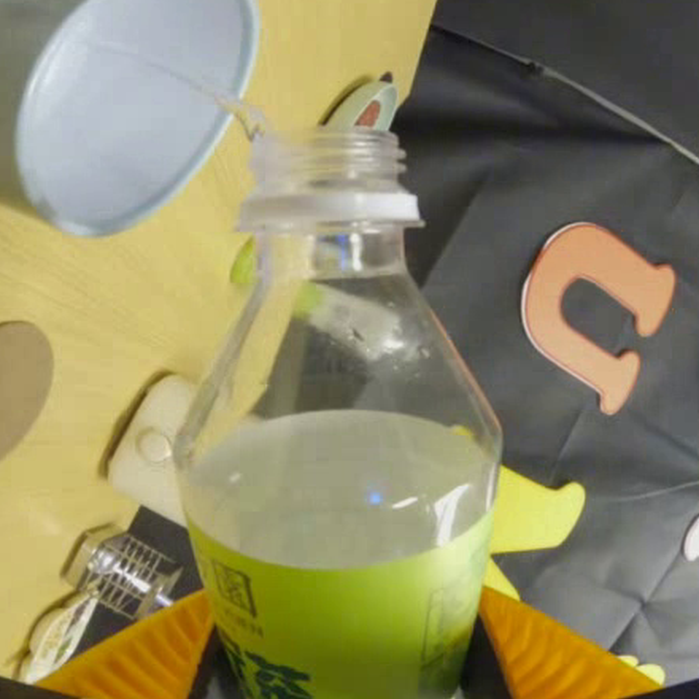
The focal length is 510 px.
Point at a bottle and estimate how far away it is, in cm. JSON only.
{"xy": [337, 445], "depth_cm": 8.5}
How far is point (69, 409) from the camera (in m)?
0.397
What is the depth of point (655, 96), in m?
0.703
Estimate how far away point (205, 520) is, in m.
0.089
